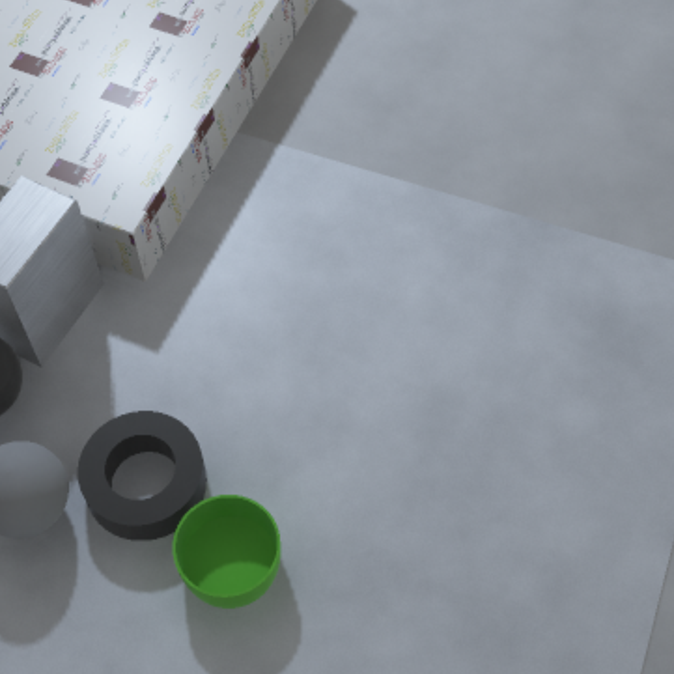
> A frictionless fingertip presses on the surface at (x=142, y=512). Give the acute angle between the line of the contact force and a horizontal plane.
90 deg
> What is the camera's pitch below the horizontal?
60 deg
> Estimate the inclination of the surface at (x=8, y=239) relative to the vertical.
90 deg
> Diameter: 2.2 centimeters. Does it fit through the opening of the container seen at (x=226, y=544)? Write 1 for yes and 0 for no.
1
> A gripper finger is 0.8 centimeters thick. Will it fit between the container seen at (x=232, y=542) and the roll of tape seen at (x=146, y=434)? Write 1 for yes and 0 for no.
0
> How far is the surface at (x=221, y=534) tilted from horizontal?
0 deg
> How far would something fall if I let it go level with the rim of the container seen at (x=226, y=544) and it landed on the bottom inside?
1.9 centimeters
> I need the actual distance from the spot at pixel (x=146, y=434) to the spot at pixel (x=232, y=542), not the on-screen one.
6.3 centimeters
